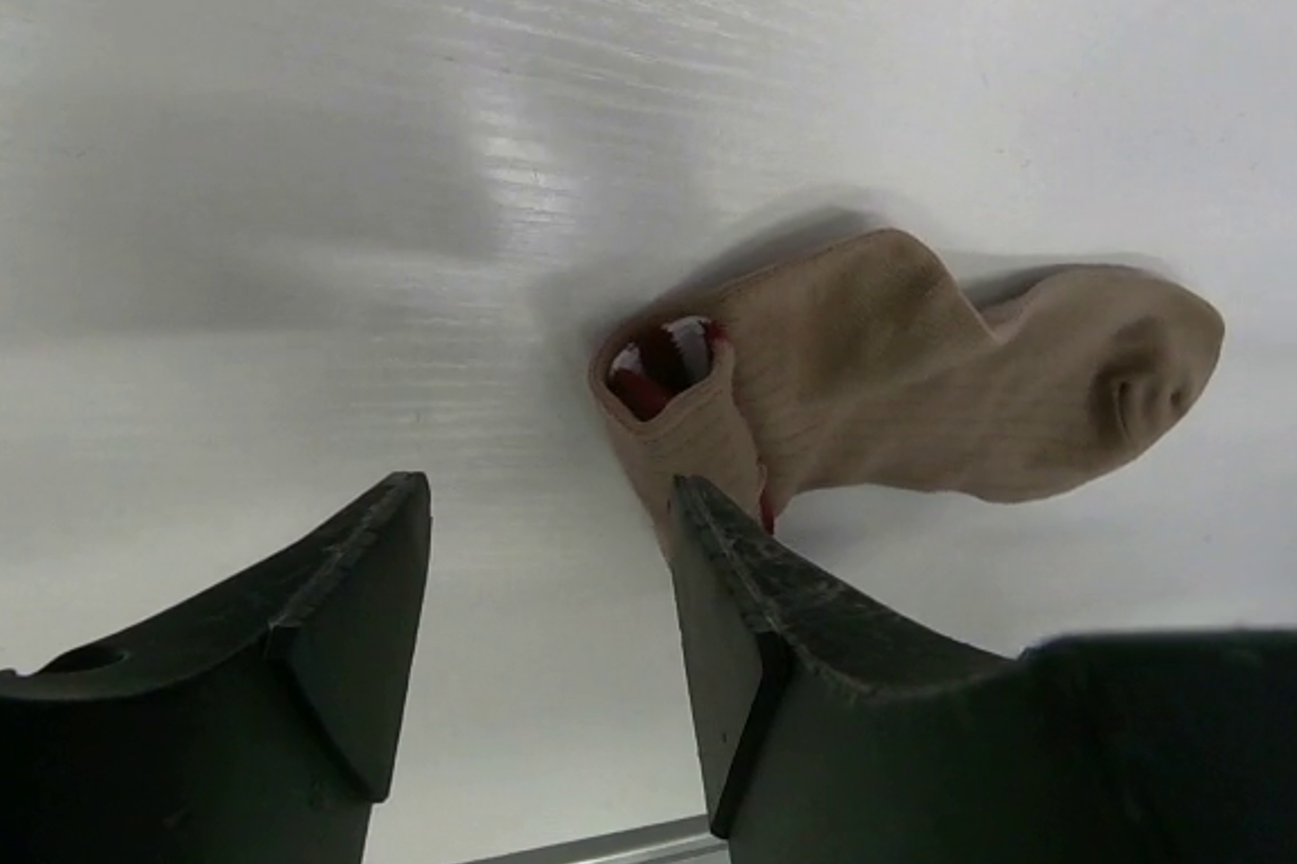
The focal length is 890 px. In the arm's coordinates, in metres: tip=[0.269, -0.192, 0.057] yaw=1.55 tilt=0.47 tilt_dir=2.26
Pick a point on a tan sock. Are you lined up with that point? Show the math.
Tan sock: pixel (858, 371)
Going straight down, the gripper lands at: (471, 351)
Error right in the image ≈ 0.093 m
Error up in the image ≈ -0.021 m
Image right, in the arm's axes = (cos(yaw), sin(yaw)) = (cos(1.55), sin(1.55)) = (0.021, 1.000)
Image up, in the arm's axes = (-sin(yaw), cos(yaw)) = (-1.000, 0.021)
Move = error right · image right + error up · image up = 0.093 · (0.021, 1.000) + (-0.021) · (-1.000, 0.021) = (0.023, 0.093) m
New position = tip + move = (0.269, -0.192) + (0.023, 0.093) = (0.292, -0.099) m
Length of the move = √(0.023² + 0.093²) = 0.096 m
Lined up (within 0.02 m)? 0.096 ≥ 0.02, so no
